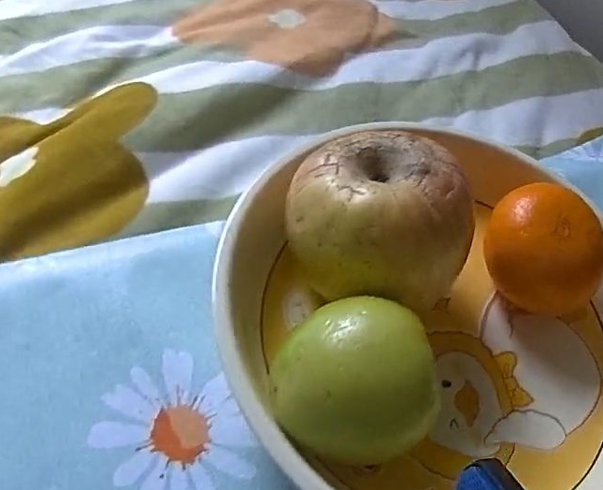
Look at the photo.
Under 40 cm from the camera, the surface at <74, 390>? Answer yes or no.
Yes.
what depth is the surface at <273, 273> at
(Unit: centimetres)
Its depth is about 23.3 cm.
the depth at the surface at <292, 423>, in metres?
Estimated at 0.168 m.
